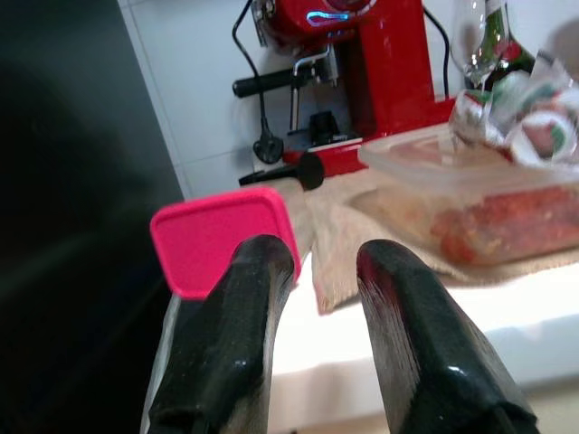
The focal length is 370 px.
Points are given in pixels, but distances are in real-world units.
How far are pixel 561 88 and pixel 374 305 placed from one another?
0.374ft

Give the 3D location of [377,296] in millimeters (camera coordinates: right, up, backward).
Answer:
(20, -18, -85)

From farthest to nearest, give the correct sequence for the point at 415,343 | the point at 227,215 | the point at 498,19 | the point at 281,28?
1. the point at 498,19
2. the point at 281,28
3. the point at 227,215
4. the point at 415,343

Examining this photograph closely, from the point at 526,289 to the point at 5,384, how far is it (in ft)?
0.952

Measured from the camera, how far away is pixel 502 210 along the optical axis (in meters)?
0.178

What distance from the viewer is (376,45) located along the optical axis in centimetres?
46.4

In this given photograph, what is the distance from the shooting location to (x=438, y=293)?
0.069 metres

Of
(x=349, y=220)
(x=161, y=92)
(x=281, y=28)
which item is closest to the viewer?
(x=349, y=220)

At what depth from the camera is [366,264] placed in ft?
0.311

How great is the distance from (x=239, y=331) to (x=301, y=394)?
119 mm

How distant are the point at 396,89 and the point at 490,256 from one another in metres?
0.347

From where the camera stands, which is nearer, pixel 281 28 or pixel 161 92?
pixel 281 28

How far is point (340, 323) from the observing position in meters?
0.178

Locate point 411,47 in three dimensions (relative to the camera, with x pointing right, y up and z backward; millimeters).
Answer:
(152, 219, -465)

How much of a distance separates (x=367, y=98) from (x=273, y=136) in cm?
15.2

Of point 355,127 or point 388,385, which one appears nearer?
point 388,385

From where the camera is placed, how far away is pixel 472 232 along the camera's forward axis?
0.186 m

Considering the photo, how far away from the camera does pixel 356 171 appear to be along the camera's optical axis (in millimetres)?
496

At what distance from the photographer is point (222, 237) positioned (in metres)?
0.217

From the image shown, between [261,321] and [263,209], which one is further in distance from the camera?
[263,209]

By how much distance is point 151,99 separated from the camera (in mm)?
677

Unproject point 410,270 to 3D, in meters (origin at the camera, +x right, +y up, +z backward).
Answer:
(0.025, -0.011, -0.077)
